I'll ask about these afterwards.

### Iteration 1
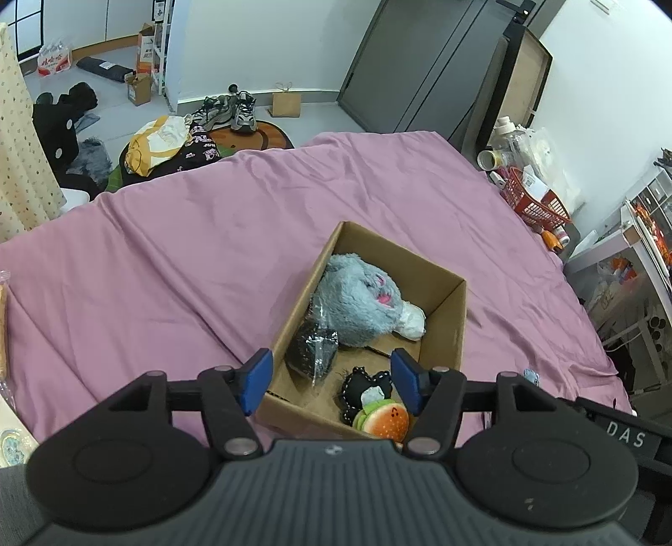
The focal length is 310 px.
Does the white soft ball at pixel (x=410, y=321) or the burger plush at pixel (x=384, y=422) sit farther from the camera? the white soft ball
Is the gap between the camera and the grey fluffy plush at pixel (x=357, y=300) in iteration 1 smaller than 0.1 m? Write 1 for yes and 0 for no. 0

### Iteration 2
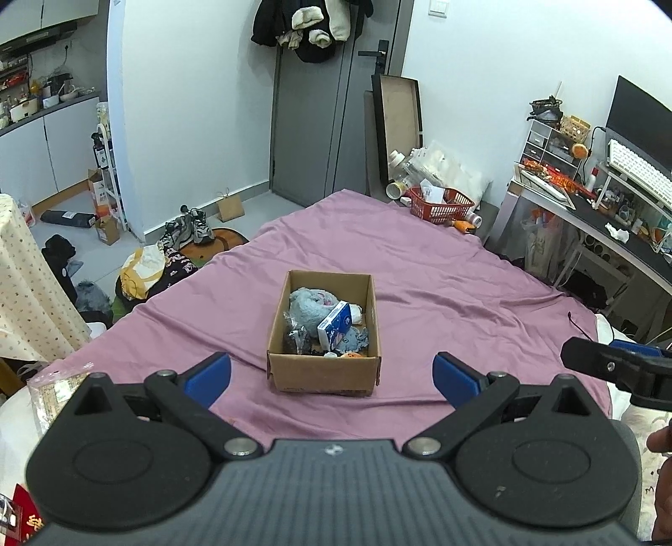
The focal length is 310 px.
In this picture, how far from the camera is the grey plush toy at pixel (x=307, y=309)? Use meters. around 0.525 m
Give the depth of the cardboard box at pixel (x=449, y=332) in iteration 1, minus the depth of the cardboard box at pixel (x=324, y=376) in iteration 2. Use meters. -0.124 m

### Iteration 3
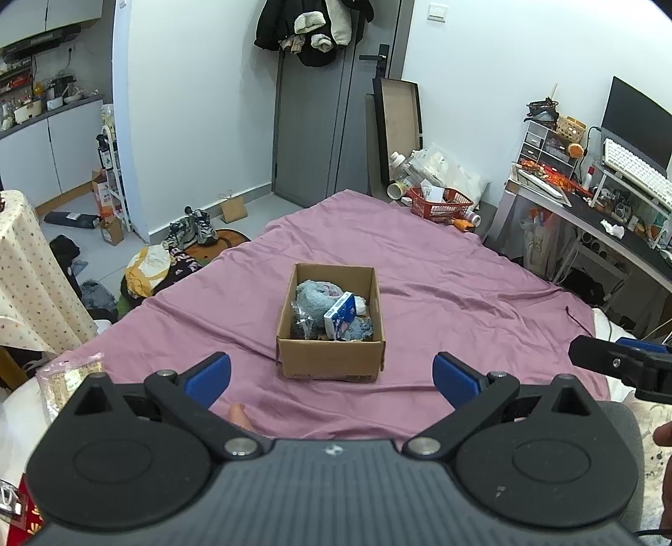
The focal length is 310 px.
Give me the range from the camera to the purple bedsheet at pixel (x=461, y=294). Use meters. around 0.671 m
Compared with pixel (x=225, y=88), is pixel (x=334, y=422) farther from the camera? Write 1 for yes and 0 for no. 0
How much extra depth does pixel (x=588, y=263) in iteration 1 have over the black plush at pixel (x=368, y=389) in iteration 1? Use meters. around 0.355 m
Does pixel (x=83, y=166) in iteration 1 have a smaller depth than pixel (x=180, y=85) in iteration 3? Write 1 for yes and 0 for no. 1
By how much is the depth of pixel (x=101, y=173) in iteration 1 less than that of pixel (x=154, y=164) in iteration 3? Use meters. 0.443 m
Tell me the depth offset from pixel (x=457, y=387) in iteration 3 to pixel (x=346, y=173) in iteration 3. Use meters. around 1.563 m
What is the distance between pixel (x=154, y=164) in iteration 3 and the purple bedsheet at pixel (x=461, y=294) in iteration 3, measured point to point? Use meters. around 1.471 m
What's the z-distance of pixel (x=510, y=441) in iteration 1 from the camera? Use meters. around 0.056 m
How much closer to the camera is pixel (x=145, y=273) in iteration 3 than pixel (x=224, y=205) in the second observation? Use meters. 0.572 m
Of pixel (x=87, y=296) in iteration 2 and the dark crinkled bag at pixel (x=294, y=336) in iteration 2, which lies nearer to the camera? the dark crinkled bag at pixel (x=294, y=336) in iteration 2
